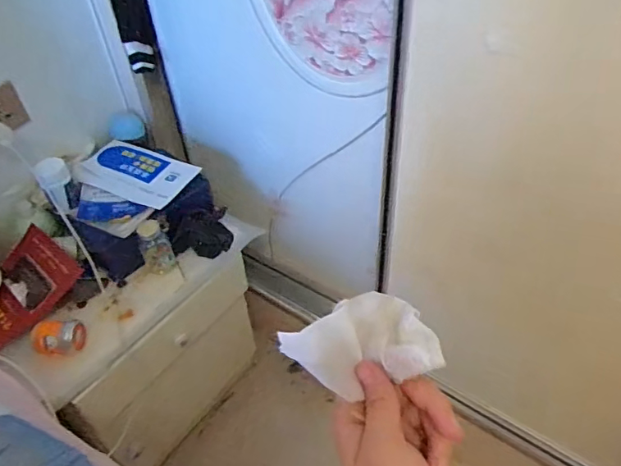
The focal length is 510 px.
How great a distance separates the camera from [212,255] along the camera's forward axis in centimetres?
94.0

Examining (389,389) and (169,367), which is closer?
(389,389)

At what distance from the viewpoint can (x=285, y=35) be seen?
0.781 m

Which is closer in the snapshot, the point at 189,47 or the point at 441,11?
the point at 441,11

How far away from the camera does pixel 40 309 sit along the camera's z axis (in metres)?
0.792

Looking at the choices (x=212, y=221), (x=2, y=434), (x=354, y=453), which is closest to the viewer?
(x=354, y=453)

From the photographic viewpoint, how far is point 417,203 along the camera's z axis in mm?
754

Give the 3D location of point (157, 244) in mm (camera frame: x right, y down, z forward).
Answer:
(-267, 21, 873)

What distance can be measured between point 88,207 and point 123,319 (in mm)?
197

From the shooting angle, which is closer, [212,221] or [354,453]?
[354,453]

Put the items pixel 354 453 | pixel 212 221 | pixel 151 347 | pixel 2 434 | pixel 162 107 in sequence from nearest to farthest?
pixel 354 453 → pixel 2 434 → pixel 151 347 → pixel 212 221 → pixel 162 107

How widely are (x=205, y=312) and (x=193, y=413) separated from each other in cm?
24.6

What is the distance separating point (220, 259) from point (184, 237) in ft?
0.279

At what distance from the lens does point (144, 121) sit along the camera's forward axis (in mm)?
1034

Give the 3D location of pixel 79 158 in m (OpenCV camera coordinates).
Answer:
(-0.443, -0.143, 0.949)

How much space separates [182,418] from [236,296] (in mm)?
270

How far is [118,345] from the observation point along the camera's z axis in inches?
31.84

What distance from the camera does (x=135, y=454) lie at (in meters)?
0.906

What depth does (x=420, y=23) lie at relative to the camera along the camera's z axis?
0.579m

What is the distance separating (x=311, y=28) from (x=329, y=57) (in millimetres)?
49

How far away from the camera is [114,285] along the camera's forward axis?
33.53 inches

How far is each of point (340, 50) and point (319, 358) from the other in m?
0.554

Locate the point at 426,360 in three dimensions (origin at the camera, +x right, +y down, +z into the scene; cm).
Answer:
(6.7, 7.4, 30.0)
